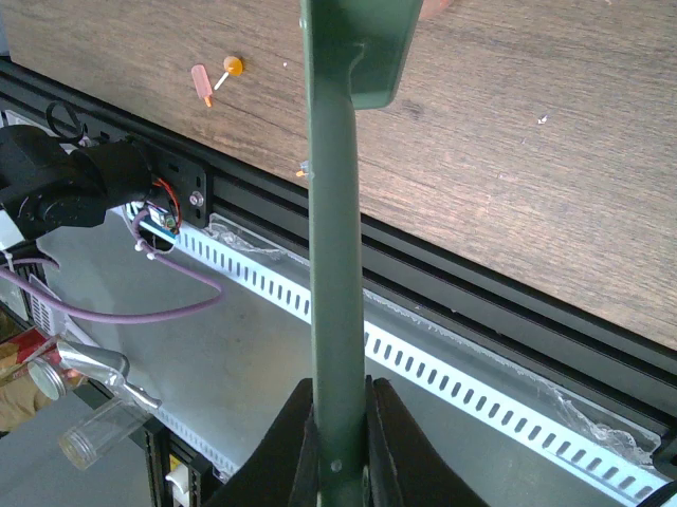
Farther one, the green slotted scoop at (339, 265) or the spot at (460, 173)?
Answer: spot at (460, 173)
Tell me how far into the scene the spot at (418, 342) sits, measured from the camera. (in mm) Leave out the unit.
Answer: 347
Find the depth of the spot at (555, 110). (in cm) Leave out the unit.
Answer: 23.5
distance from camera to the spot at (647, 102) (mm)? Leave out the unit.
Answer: 213
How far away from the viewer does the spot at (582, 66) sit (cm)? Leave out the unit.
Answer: 22.1
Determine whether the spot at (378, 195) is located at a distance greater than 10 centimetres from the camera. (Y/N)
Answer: Y
